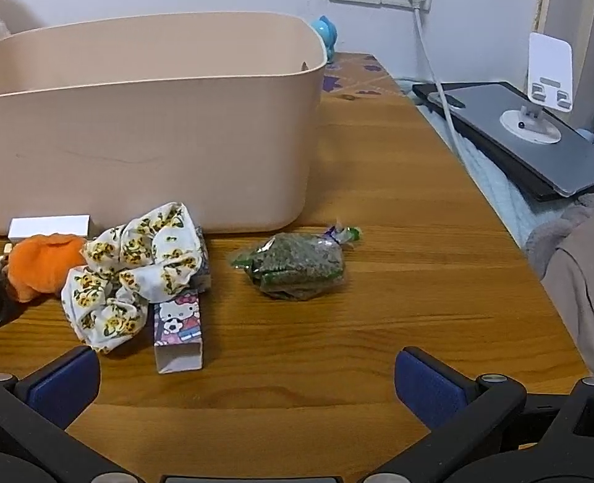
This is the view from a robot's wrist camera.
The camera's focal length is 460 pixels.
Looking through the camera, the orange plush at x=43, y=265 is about 24 cm away.
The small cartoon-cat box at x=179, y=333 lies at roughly 21 cm from the camera.
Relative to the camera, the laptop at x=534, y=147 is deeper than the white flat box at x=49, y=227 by 30 cm.
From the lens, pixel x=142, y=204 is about 28 cm away.
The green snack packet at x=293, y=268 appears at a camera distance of 26 cm.
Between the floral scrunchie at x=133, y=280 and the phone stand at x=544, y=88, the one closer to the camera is the floral scrunchie.
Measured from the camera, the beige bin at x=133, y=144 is 25 cm away.
